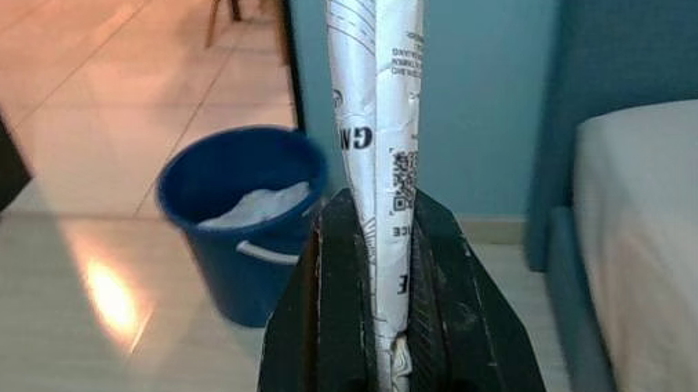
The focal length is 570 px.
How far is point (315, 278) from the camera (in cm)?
7.5
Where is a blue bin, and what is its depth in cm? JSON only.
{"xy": [247, 262], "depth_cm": 87.2}
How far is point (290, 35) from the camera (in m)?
0.917
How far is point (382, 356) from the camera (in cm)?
8.2
